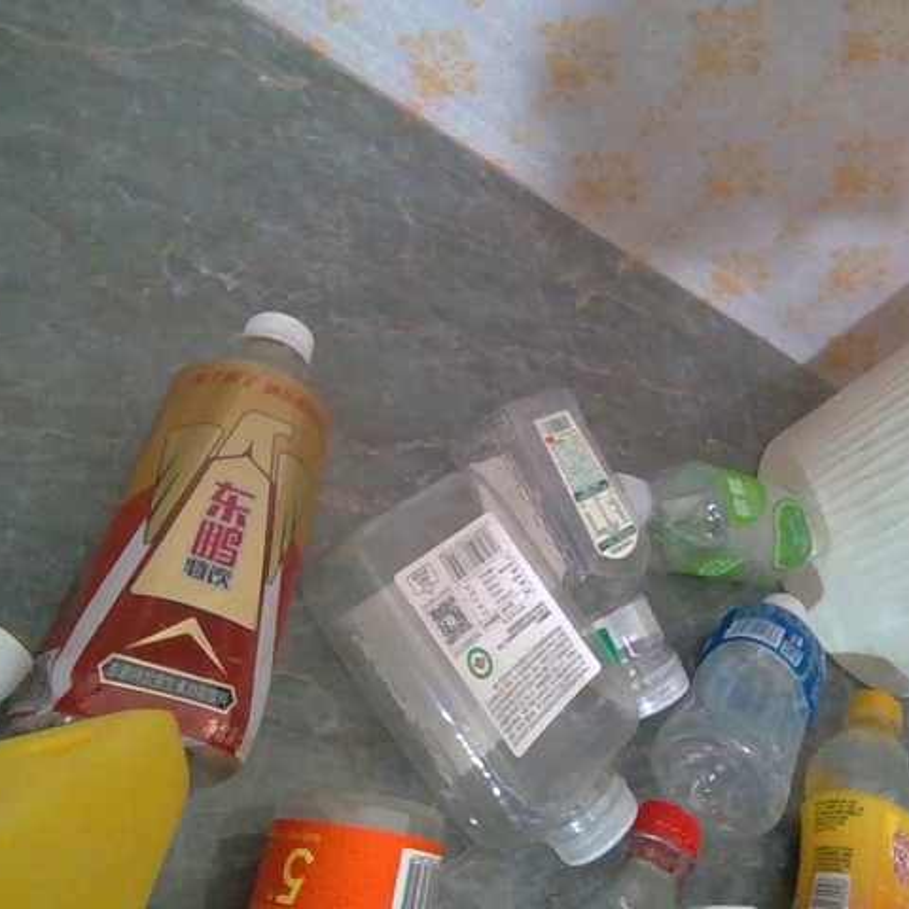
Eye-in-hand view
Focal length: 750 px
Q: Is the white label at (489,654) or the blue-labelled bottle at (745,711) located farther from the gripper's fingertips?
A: the blue-labelled bottle
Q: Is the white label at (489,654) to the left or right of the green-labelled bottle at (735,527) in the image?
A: left
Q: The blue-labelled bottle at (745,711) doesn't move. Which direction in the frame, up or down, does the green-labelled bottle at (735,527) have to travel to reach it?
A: down
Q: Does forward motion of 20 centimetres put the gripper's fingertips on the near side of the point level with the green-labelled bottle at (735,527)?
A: yes
